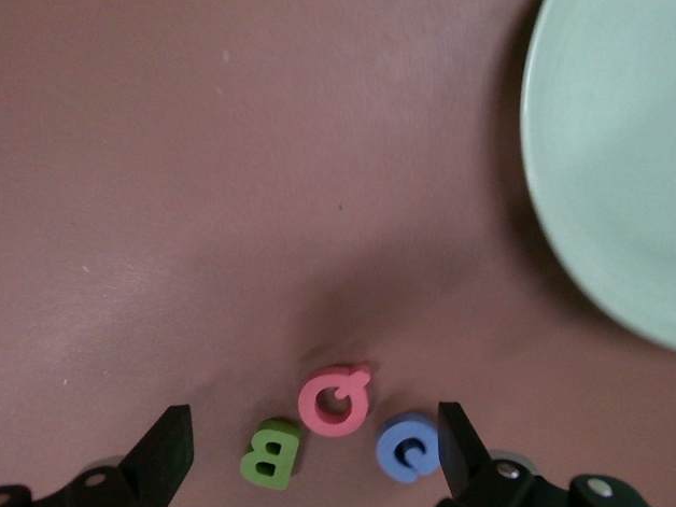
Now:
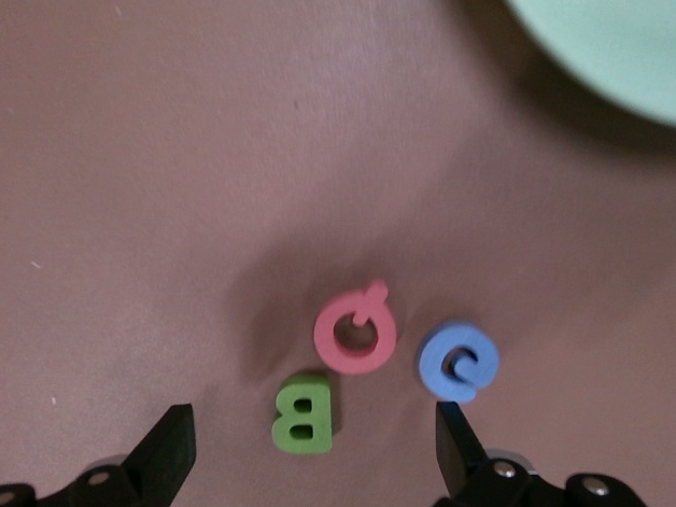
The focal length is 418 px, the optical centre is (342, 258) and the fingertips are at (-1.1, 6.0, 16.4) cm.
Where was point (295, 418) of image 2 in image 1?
[263, 456]
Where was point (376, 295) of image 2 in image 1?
[359, 379]
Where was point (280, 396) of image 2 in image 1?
[256, 435]
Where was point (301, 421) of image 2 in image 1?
[268, 460]
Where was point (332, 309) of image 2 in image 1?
[320, 379]
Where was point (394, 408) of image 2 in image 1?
[347, 470]
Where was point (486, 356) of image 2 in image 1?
[433, 452]
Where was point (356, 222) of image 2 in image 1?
[361, 314]
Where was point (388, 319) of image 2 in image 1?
[363, 400]
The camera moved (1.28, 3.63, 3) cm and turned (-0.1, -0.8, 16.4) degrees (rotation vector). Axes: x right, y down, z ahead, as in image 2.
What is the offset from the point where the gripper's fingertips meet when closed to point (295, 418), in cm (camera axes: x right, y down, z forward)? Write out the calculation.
In image 1: (263, 456)
Lens distortion: small
With the camera's turn undone = (263, 456) rotated by (0.1, 0.8, -16.4) degrees = (328, 468)
Parallax in y = 468 − 418 = 50 px
Pixels from centre = 468 − 258 = 210 px
Depth = (focal length × move down − pixels from centre × move ahead) / parallax = (418 × 3.63 − 210 × 3) / 50 = (1517.34 − 630) / 50 = 887.34 / 50 = 17.7 cm
Right of the camera = (x − centre x) × depth / focal length = (295 − 342) × 17.7 / 418 = -2.0 cm
Down from the camera = (y − centre y) × depth / focal length = (418 − 258) × 17.7 / 418 = 6.8 cm
Offset = (right, down, depth) − fingertips = (-2.0, 6.8, 17.7) − (-1.1, 6.0, 16.4) = (-0.9, 0.8, 1.3) cm
Between the fingers? maybe
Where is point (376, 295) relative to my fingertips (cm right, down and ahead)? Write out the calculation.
In image 1: (359, 379)
Lens distortion: small
With the camera's turn undone = (359, 379) rotated by (0.1, 0.8, -16.4) degrees = (398, 368)
Parallax in y = 368 − 295 = 73 px
Pixels from centre = 368 − 258 = 110 px
Depth = (focal length × move down − pixels from centre × move ahead) / parallax = (418 × 3.63 − 110 × 3) / 73 = (1517.34 − 330) / 73 = 1187.34 / 73 = 16.3 cm
Right of the camera = (x − centre x) × depth / focal length = (376 − 342) × 16.3 / 418 = 1.3 cm
Down from the camera = (y − centre y) × depth / focal length = (295 − 258) × 16.3 / 418 = 1.4 cm
Offset = (right, down, depth) − fingertips = (1.3, 1.4, 16.3) − (-1.1, 6.0, 16.4) = (2.4, -4.6, -0.1) cm
Between the fingers? no
